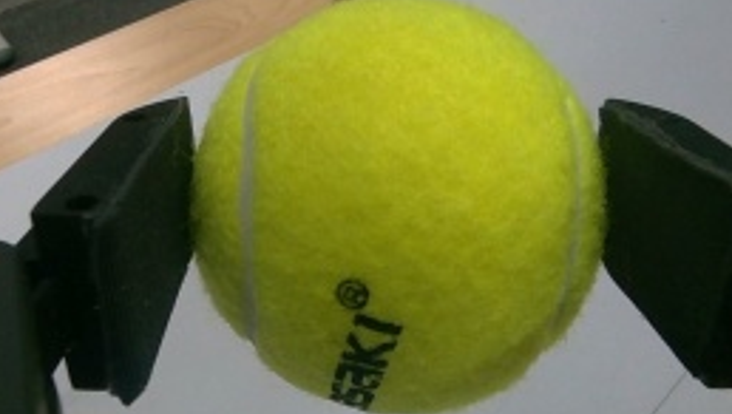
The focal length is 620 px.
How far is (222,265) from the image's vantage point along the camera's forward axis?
0.319 feet

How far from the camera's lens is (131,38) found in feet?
1.397

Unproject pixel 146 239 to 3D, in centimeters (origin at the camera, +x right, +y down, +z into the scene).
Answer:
(-3.1, 0.5, 8.7)

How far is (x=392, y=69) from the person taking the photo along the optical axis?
86 millimetres

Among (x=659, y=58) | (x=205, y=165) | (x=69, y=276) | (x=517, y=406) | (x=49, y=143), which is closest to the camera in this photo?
(x=69, y=276)

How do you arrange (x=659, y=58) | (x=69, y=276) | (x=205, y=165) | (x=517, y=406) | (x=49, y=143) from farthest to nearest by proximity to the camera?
(x=659, y=58) → (x=49, y=143) → (x=517, y=406) → (x=205, y=165) → (x=69, y=276)

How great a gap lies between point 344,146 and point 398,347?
0.031 m

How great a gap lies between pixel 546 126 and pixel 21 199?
0.963 feet

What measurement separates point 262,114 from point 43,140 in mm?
327

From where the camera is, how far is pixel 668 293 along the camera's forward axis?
9.2 cm

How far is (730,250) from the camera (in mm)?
79

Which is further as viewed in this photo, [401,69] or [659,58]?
[659,58]

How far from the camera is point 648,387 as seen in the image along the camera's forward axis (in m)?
0.267

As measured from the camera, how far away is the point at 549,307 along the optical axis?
0.094 m

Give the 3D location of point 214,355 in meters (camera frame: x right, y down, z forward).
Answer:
(-0.064, 0.062, 0.257)

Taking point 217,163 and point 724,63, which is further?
point 724,63

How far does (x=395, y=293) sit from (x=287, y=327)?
0.019 meters

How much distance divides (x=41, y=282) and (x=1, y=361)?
0.062ft

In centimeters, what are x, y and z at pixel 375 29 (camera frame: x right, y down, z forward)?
(0.1, -2.6, 9.0)

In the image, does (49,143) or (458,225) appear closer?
(458,225)

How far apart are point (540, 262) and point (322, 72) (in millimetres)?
42

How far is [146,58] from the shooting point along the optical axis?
41.4 cm

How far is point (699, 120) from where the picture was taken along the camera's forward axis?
0.382 m
